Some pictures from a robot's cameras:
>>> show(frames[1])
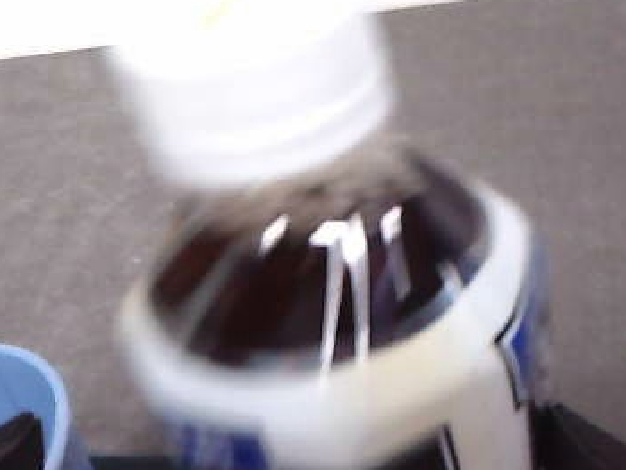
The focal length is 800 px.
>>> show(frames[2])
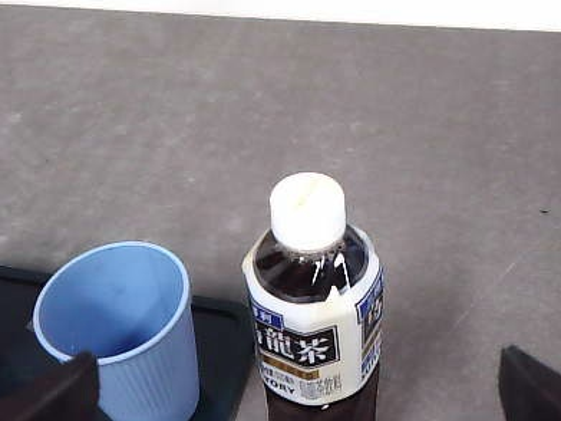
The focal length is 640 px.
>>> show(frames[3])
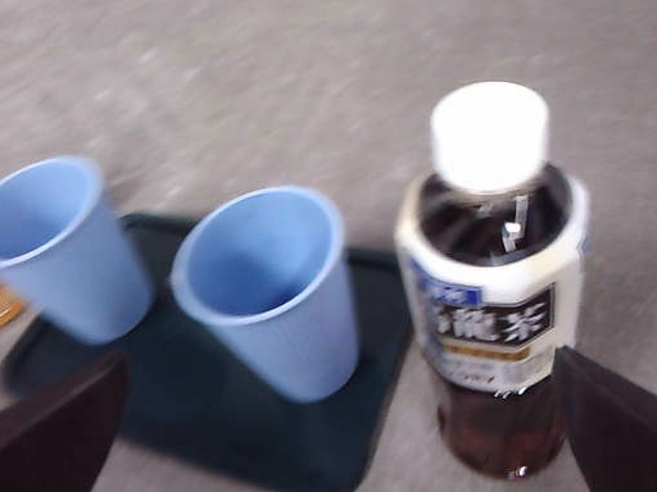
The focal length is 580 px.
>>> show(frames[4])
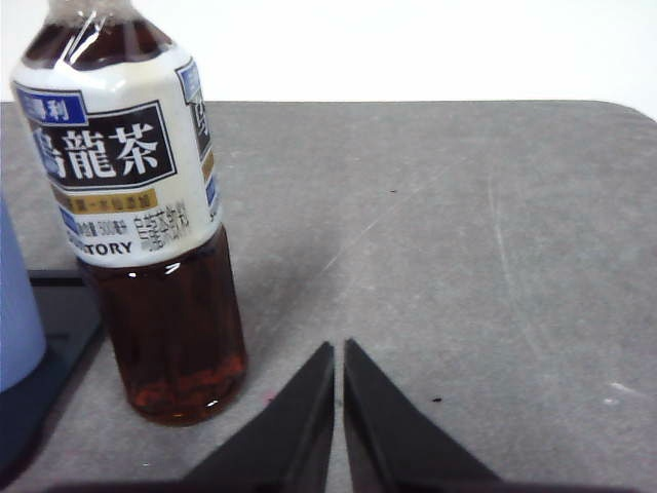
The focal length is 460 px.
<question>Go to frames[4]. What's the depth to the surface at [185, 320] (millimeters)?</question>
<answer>approx. 204 mm</answer>
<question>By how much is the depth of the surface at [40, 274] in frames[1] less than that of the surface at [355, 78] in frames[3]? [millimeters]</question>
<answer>113 mm</answer>
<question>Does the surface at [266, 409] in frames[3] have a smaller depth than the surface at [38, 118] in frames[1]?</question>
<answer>yes</answer>
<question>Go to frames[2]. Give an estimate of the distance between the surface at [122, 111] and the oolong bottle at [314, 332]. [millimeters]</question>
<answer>approx. 443 mm</answer>
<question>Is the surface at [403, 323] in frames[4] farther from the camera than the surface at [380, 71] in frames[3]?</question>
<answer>no</answer>
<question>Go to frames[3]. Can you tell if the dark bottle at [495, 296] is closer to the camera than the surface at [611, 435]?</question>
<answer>no</answer>
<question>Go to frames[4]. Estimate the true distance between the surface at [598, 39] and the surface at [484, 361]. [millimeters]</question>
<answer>approx. 581 mm</answer>
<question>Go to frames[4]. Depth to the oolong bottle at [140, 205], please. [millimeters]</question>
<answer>approx. 170 mm</answer>
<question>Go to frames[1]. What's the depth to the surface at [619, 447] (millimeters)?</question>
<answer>approx. 107 mm</answer>
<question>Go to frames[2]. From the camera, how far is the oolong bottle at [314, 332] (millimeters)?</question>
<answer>approx. 270 mm</answer>
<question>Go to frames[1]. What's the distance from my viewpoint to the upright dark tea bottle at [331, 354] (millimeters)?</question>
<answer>approx. 94 mm</answer>
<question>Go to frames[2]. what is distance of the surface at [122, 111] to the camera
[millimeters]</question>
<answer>approx. 650 mm</answer>
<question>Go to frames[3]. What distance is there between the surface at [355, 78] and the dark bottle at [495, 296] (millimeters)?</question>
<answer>approx. 388 mm</answer>
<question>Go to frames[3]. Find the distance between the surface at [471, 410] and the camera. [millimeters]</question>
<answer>approx. 248 mm</answer>
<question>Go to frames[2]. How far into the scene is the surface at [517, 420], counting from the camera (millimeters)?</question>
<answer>approx. 111 mm</answer>
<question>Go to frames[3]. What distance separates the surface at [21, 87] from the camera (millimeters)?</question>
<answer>approx. 654 mm</answer>
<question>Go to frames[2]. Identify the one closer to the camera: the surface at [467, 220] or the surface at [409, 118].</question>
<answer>the surface at [467, 220]</answer>
